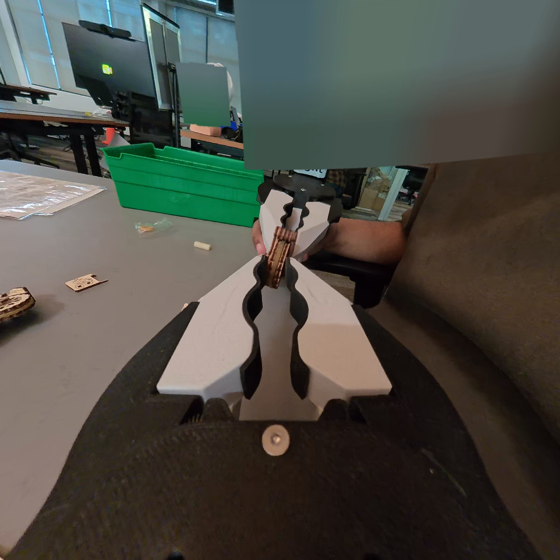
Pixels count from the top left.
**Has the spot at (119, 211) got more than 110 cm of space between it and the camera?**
No

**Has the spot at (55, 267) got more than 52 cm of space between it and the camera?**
No

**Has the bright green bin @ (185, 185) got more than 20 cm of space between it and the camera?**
Yes

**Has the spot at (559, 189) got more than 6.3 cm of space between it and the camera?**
Yes

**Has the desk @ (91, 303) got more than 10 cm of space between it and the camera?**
Yes

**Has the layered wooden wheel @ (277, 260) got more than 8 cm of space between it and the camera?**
Yes

